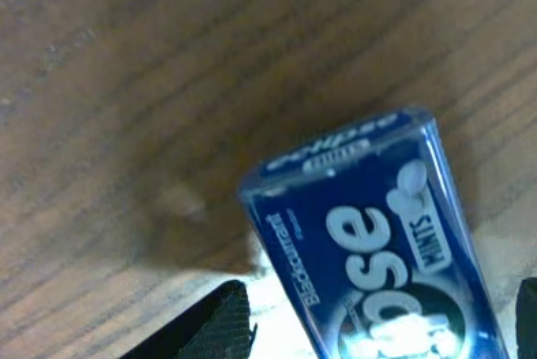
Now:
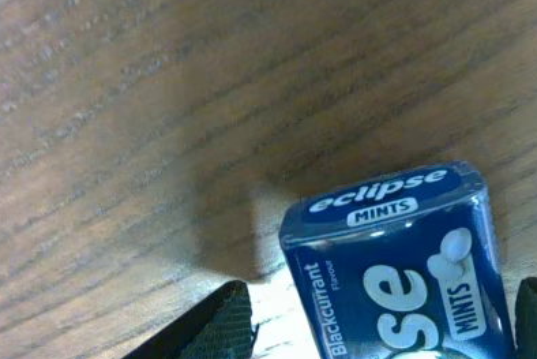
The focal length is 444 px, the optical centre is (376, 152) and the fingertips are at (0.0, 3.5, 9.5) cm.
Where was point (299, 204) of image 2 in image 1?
[256, 165]
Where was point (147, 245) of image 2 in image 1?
[98, 230]
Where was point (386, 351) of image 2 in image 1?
[358, 294]
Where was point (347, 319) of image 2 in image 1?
[316, 266]
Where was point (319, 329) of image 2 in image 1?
[289, 281]
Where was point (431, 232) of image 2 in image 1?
[386, 168]
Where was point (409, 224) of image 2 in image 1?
[363, 161]
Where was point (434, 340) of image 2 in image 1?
[403, 276]
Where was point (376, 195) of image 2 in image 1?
[331, 145]
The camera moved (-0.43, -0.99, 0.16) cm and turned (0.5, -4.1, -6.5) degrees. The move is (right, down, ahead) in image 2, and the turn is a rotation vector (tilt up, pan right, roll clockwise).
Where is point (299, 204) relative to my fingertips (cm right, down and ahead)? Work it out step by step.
Same point in image 1: (256, 165)
Lens distortion: small
Corrected for the turn = (256, 165) rotated by (-0.5, 4.1, 6.5) degrees = (289, 157)
Shift in y = 157 - 204 = -47 px
Pixels from centre = 157 - 152 = 5 px
Depth = (focal length * move down - pixels from centre * move ahead) / shift = (444 * (-0.99) - 5 * 0.16) / (-47) = (-439.56 - 0.8) / (-47) = -440.36 / (-47) = 9.4 cm
Right of the camera = (x - centre x) * depth / focal length = (299 - 376) * 9.4 / 444 = -1.6 cm
Down from the camera = (y - centre y) * depth / focal length = (204 - 152) * 9.4 / 444 = 1.1 cm
From the fingertips = (right, down, depth) - fingertips = (-1.6, 1.1, 9.4) - (0.0, 3.5, 9.5) = (-1.6, -2.4, -0.1) cm
Between the fingers? no
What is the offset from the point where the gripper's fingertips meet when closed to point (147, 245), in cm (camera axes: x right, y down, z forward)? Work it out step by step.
Same point in image 1: (98, 230)
Lens distortion: small
Corrected for the turn = (98, 230) rotated by (-0.5, 4.1, 6.5) degrees = (133, 202)
Shift in y = 202 - 245 = -43 px
Pixels from centre = 202 - 152 = 50 px
Depth = (focal length * move down - pixels from centre * move ahead) / shift = (444 * (-0.99) - 50 * 0.16) / (-43) = (-439.56 - 8) / (-43) = -447.56 / (-43) = 10.4 cm
Right of the camera = (x - centre x) * depth / focal length = (147 - 376) * 10.4 / 444 = -5.4 cm
Down from the camera = (y - centre y) * depth / focal length = (245 - 152) * 10.4 / 444 = 2.2 cm
From the fingertips = (right, down, depth) - fingertips = (-5.4, 2.2, 10.4) - (0.0, 3.5, 9.5) = (-5.4, -1.3, 0.9) cm
Between the fingers? no
